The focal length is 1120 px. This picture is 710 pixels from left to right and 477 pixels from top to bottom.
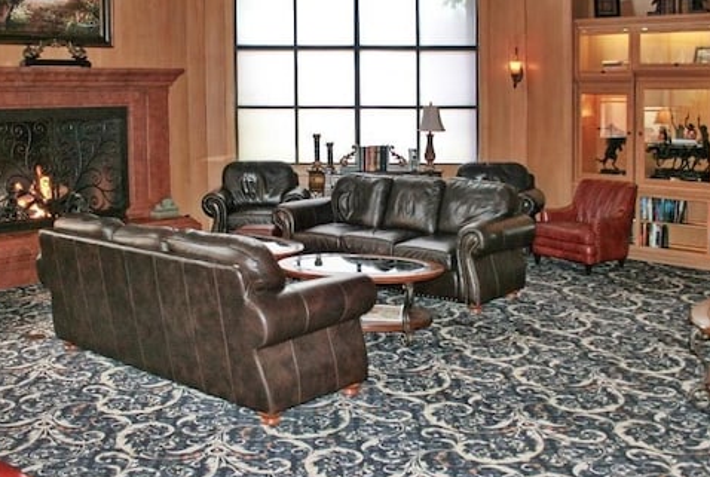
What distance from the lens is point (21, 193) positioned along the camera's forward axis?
34.8 ft

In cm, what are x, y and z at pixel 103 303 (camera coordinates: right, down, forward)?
(-159, 41, 714)

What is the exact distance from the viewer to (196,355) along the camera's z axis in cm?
644

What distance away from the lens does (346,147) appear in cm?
1260

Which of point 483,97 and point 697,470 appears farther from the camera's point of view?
point 483,97

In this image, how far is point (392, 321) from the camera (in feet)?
25.7

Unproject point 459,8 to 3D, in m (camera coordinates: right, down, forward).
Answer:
(1.16, -2.56, 12.44)

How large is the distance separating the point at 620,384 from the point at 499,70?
622 centimetres

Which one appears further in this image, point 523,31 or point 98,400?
point 523,31

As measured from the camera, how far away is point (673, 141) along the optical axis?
11092 mm

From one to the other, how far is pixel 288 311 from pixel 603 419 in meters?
1.81

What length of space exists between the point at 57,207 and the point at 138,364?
436 cm

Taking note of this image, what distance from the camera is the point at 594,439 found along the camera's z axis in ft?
19.0

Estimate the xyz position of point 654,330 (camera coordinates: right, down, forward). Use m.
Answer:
(2.18, 0.67, 8.18)

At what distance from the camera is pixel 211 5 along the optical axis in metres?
12.2

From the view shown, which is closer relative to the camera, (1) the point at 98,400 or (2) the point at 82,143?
(1) the point at 98,400

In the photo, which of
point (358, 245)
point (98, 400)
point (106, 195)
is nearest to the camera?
point (98, 400)

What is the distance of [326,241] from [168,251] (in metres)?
3.41

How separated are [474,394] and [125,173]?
592 centimetres

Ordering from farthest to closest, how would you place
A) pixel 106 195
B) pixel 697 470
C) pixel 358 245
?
pixel 106 195 > pixel 358 245 > pixel 697 470

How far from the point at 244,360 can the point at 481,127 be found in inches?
275

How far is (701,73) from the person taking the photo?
10.7 metres

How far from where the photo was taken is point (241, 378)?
6157 mm
